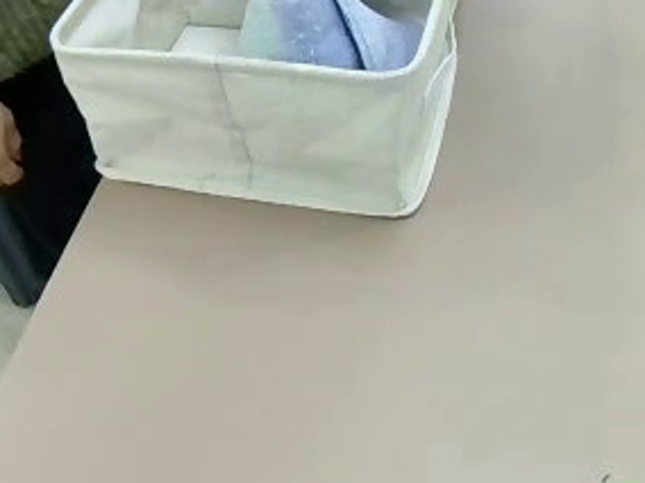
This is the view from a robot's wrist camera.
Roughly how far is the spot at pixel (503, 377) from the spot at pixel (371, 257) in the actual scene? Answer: 13.5 cm or so.
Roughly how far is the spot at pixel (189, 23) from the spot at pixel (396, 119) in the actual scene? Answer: 33.5 cm or so.
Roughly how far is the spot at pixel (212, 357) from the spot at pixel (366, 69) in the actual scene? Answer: 22.9 cm or so.
